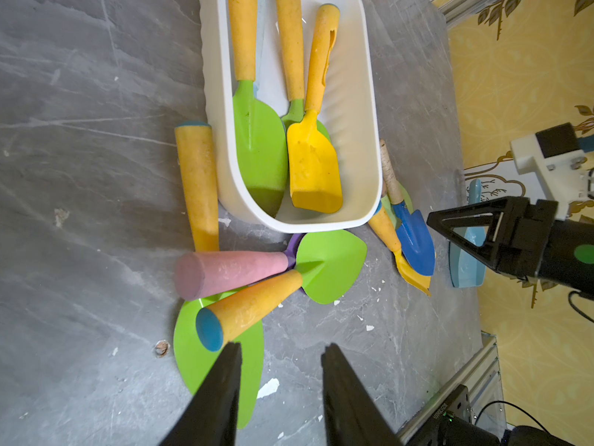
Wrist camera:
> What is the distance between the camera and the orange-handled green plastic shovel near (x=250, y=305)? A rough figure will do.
17 centimetres
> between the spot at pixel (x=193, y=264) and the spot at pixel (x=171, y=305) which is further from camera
The spot at pixel (x=171, y=305)
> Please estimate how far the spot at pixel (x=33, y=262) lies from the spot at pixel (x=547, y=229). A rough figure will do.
38 centimetres
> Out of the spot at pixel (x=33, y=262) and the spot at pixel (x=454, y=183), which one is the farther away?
The spot at pixel (x=454, y=183)
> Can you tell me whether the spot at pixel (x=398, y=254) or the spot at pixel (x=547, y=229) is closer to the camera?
The spot at pixel (x=547, y=229)
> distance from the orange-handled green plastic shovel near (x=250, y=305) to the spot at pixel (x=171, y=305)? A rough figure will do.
6 centimetres
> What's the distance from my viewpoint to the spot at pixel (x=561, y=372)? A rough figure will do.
56 centimetres
